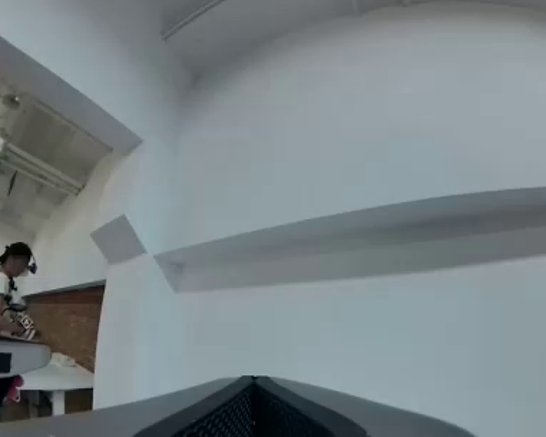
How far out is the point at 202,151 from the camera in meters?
1.03

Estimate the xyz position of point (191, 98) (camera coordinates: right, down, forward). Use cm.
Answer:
(-56.2, -89.5, 148.2)

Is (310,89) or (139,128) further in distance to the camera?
(139,128)

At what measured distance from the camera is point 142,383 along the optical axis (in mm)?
591

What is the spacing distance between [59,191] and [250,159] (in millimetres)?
3310

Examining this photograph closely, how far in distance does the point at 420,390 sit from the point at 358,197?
542 millimetres

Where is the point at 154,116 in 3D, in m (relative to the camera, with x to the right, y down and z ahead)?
(-0.690, -0.645, 1.196)

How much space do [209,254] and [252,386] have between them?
809 millimetres

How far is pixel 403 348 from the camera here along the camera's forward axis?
0.47m

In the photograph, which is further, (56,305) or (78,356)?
(56,305)

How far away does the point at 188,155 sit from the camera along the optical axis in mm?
1083

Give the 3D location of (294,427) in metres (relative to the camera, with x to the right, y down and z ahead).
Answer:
(0.010, 0.079, 0.059)

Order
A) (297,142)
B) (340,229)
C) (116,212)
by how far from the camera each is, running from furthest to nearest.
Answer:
1. (116,212)
2. (297,142)
3. (340,229)

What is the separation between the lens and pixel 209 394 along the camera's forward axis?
6.8 cm

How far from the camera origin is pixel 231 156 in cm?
90.1

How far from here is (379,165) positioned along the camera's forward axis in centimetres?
58.1

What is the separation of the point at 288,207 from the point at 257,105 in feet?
2.08

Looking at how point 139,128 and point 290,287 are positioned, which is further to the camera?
point 139,128

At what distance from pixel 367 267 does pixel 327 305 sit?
170 millimetres

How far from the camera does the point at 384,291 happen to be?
1.863 ft

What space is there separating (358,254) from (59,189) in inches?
133.72

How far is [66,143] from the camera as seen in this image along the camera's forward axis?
2.02 metres

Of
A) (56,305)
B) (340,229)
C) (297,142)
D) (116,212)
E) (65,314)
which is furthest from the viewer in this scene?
(56,305)
